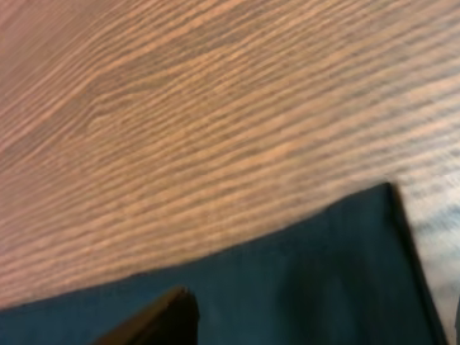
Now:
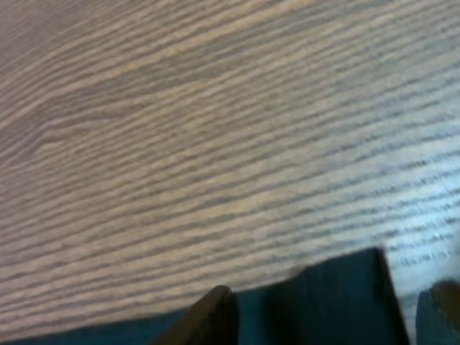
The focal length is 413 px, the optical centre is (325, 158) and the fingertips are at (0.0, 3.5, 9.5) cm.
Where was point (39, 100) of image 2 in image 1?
[89, 79]
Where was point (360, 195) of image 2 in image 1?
[373, 138]
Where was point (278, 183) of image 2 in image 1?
[299, 132]
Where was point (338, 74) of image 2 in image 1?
[348, 26]
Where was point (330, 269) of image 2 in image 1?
[347, 205]
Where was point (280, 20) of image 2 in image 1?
out of view
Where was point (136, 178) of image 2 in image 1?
[175, 140]
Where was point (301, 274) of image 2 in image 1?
[323, 211]
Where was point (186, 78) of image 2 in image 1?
[213, 45]
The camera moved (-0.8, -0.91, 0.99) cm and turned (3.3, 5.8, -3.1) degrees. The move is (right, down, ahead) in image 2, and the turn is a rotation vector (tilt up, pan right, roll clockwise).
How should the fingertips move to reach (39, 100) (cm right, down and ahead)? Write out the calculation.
Match in image 1: (89, 79)
Lens distortion: small, but the point shifts too little to triangulate reliably
Depth ≈ 18.2 cm
Right of the camera ≈ -12.8 cm
Down from the camera ≈ -2.6 cm
From the fingertips = (right, down, depth) - fingertips = (-12.8, -2.6, 18.2) - (0.0, 3.5, 9.5) = (-12.8, -6.1, 8.7) cm
Would closing now pinch that exact spot? no
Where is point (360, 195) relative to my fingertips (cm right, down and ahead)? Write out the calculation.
Match in image 1: (373, 138)
Lens distortion: small
Corrected for the turn = (373, 138) rotated by (-3.3, -5.8, 3.1) degrees = (331, 163)
Disparity in y = 163 - 195 = -32 px
Pixels from centre = 163 - 158 = 5 px
Depth = (focal length * move down - pixels from centre * move ahead) / disparity = (413 * (-0.91) - 5 * 0.99) / (-32) = (-375.83 - 4.95) / (-32) = -380.78 / (-32) = 11.9 cm
Right of the camera = (x - centre x) * depth / focal length = (360 - 325) * 11.9 / 413 = 1.0 cm
Down from the camera = (y - centre y) * depth / focal length = (195 - 158) * 11.9 / 413 = 1.1 cm
From the fingertips = (right, down, depth) - fingertips = (1.0, 1.1, 11.9) - (0.0, 3.5, 9.5) = (1.0, -2.4, 2.4) cm
Would closing now pinch that exact spot? no
